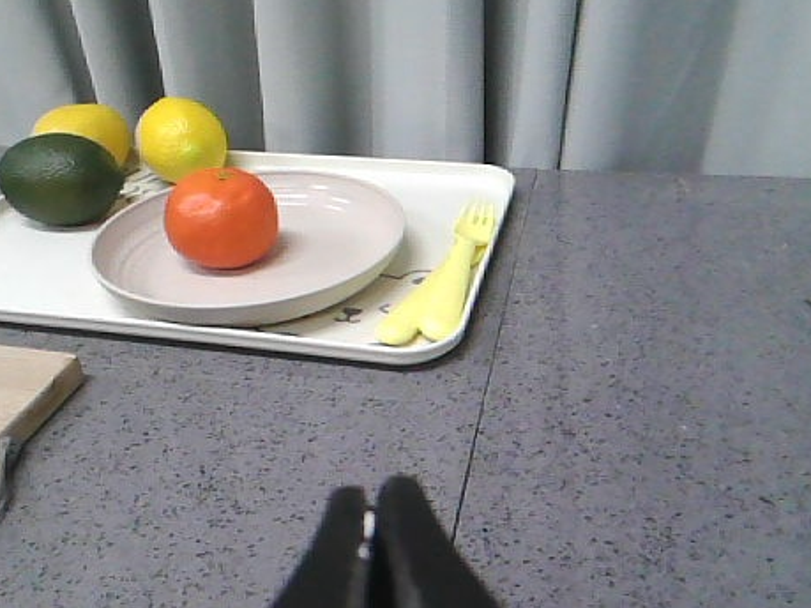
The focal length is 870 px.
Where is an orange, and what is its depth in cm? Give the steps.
Location: (219, 220)
Edges: (165, 217), (278, 217)
Size in the image = 278 - 165 = 113 px
Actual size ≈ 6.9 cm
Distance from the camera = focal length × actual size / size in the image = 870 × 6.9 / 113 = 53.1 cm
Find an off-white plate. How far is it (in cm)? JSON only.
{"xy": [341, 223], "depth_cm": 59.9}
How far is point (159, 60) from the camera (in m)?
0.782
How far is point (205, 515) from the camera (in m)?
0.370
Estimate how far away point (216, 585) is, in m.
0.336
